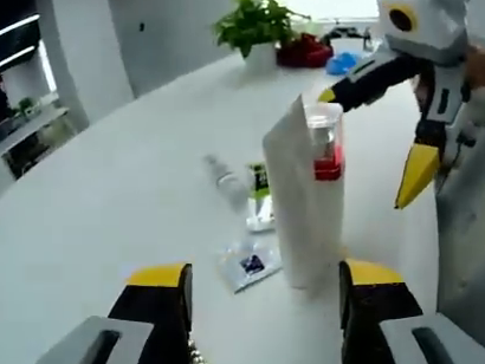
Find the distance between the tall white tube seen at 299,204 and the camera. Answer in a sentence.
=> That's 14.4 centimeters.
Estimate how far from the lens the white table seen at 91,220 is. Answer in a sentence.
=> It's 39.7 centimeters away.
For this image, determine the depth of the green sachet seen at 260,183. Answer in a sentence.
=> Its depth is about 37.9 centimeters.
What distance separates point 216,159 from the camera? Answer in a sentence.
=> That's 41.2 centimeters.
